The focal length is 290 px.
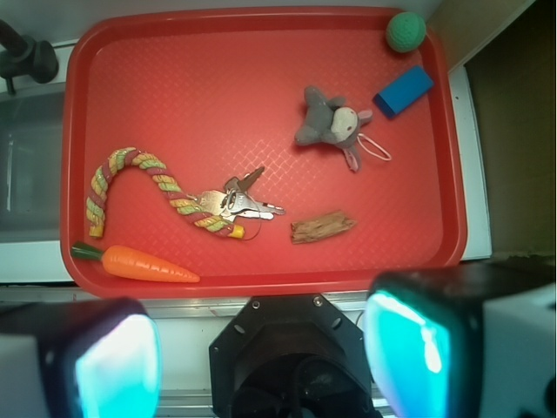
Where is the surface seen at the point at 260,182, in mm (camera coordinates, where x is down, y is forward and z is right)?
(-34, 315, -4)

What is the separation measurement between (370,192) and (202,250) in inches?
7.64

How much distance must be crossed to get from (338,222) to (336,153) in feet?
0.254

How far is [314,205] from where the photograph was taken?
0.313 metres

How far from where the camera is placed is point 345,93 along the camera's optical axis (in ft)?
1.070

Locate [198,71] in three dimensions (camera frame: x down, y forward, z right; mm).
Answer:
(-163, 326, -76)

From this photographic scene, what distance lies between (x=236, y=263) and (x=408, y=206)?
0.200 metres

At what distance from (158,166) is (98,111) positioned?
0.101 m

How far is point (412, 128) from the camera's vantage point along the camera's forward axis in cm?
32.4

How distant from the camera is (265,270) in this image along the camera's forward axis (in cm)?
30.7

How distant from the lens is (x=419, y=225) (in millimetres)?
313

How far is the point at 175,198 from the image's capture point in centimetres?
30.7

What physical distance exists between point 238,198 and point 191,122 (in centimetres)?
10.2

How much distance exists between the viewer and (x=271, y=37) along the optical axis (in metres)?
0.332

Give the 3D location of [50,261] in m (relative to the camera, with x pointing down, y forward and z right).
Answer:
(0.056, 0.314, -0.246)

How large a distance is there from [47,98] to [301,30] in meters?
0.321

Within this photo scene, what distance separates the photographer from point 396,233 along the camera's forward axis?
31.2 centimetres

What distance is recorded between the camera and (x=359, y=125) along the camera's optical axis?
0.314 m
